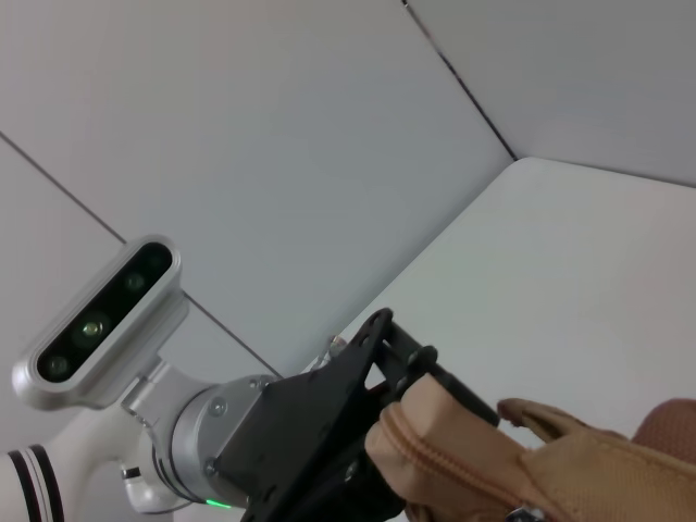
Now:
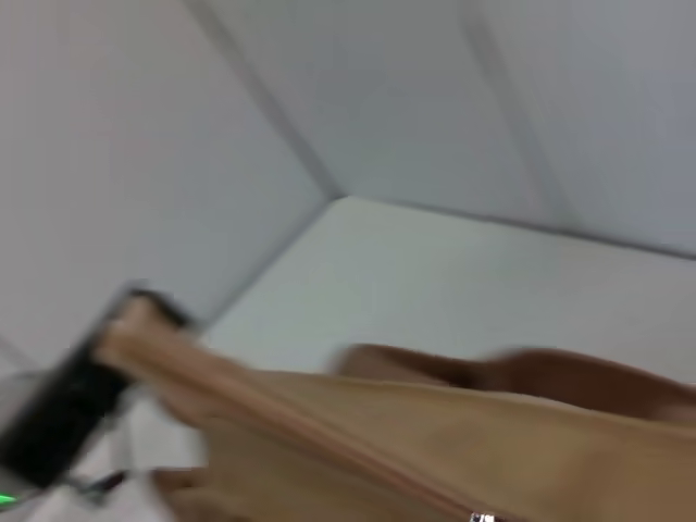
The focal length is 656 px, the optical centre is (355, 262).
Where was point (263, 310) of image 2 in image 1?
[430, 277]
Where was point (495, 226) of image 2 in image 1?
out of view
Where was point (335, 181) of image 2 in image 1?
[512, 139]
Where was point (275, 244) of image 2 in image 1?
[442, 207]
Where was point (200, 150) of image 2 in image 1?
[372, 107]
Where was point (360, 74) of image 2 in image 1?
[562, 18]
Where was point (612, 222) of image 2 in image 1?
out of view
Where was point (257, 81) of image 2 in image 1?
[434, 30]
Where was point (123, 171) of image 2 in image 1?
[296, 129]
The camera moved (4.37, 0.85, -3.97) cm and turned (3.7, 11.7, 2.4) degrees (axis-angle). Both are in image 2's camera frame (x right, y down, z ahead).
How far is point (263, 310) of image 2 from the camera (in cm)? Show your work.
In image 1: (430, 277)
Lens distortion: small
Corrected for the turn = (430, 277) rotated by (-3.7, -11.7, -2.4) degrees = (297, 319)
Shift in x = 297 - 263 = 34 px
Pixels from centre = 297 - 355 = -58 px
Depth = (focal length * move right - pixels from centre * move ahead) / shift = (656 * 4.37 - (-58) * (-3.97)) / 34 = (2866.72 - 230.26) / 34 = 2636.46 / 34 = 77.5 cm
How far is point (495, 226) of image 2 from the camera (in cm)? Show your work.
In image 1: out of view, so can't triangulate
Estimated depth ≈ 63.8 cm
